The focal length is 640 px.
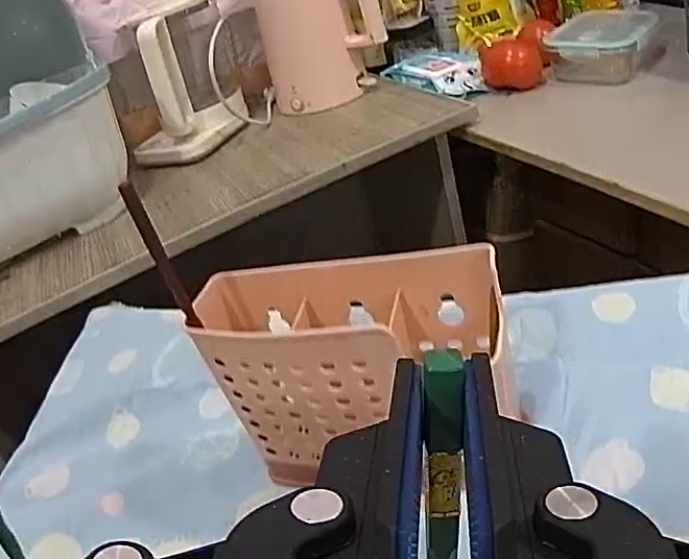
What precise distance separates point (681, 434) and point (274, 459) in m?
0.276

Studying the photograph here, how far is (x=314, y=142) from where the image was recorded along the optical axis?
2.785ft

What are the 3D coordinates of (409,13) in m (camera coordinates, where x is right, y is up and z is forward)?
(0.107, 0.472, 1.080)

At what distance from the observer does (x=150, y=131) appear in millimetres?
990

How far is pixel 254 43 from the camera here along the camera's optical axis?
1.050m

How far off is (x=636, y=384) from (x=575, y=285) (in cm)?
59.1

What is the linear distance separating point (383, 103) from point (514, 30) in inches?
10.55

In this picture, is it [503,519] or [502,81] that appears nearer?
[503,519]

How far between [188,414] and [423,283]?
264 millimetres

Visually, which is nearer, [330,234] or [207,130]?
[207,130]

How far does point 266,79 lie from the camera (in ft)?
3.490

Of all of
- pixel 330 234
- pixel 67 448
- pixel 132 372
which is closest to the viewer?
pixel 67 448

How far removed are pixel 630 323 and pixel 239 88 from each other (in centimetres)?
71.1

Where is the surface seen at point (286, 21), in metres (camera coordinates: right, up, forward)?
(-0.092, 0.368, 0.881)

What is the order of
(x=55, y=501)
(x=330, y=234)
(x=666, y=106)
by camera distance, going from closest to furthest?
(x=55, y=501) < (x=666, y=106) < (x=330, y=234)

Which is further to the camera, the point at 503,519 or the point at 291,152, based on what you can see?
the point at 291,152

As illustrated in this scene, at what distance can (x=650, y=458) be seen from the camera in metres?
0.365

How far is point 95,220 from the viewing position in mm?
793

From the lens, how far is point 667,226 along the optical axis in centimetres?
57.5

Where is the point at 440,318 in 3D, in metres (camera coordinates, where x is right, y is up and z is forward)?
(0.059, -0.025, 0.401)

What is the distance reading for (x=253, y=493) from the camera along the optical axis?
0.456m

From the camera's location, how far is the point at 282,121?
3.146 feet

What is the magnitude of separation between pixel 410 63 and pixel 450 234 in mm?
290
